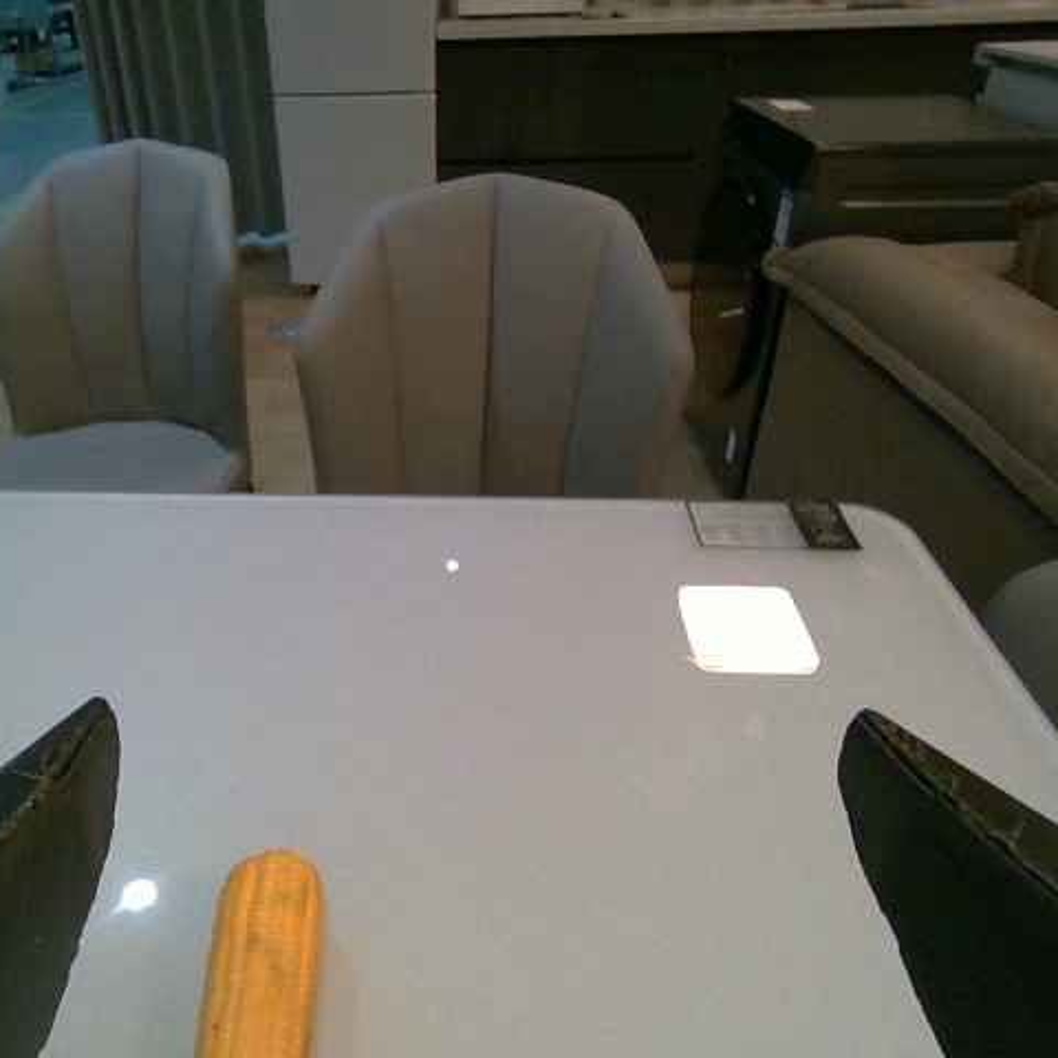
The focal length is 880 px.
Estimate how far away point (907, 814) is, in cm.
8.8
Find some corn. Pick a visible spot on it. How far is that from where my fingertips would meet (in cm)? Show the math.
Where the fingertips would meet: at (475, 736), depth: about 10.0 cm
Corn: at (261, 964), depth: about 38.1 cm
Ahead = object depth - fingertip depth = 38.1 - 10.0 = 28.1 cm
Right of the fingertips: about -7.1 cm
Down from the fingertips: about 16.3 cm
Straight-line distance = sqrt(ahead^2 + right^2 + down^2) = sqrt(28.1^2 + (-7.1)^2 + 16.3^2) = 33.3 cm
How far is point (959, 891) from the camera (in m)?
0.081
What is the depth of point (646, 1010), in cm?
42.5
